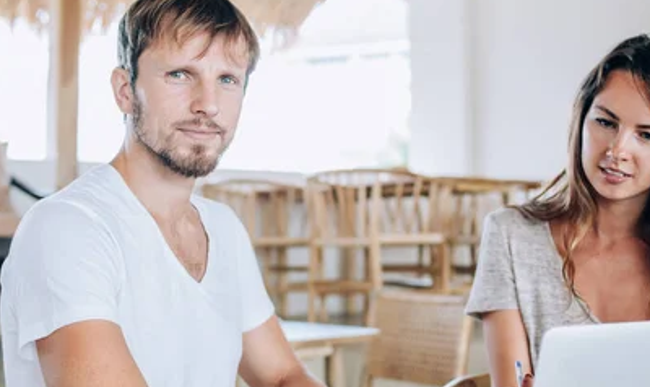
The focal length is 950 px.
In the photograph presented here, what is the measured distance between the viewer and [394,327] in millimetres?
2964

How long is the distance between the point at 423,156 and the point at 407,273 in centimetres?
164

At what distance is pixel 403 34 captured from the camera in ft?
36.9

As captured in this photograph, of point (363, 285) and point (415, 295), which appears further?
point (363, 285)

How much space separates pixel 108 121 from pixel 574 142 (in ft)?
18.5

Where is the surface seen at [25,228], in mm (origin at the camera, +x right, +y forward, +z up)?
(-360, 1137, -42)

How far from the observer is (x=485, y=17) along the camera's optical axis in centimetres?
726

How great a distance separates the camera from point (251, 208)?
5878 mm

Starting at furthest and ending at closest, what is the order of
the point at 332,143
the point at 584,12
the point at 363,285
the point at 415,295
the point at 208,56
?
the point at 332,143 → the point at 584,12 → the point at 363,285 → the point at 415,295 → the point at 208,56

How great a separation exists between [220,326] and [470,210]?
483 cm

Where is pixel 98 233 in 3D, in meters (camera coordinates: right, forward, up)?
(-0.27, 1.14, -0.05)

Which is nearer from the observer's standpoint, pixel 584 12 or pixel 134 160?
pixel 134 160

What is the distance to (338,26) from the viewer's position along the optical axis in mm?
11773

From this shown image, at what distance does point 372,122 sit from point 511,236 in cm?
965

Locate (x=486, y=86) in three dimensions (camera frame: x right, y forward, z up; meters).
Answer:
(1.21, 7.17, 0.79)

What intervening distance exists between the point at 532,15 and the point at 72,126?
134 inches

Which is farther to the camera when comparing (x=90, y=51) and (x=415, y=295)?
(x=90, y=51)

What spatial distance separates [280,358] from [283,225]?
4.59 meters

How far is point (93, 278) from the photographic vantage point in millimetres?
1064

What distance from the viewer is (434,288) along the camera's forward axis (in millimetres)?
5394

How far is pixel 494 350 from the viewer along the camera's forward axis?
1632mm

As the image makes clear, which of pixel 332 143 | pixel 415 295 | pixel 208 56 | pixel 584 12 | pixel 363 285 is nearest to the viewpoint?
pixel 208 56

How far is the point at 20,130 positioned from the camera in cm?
628
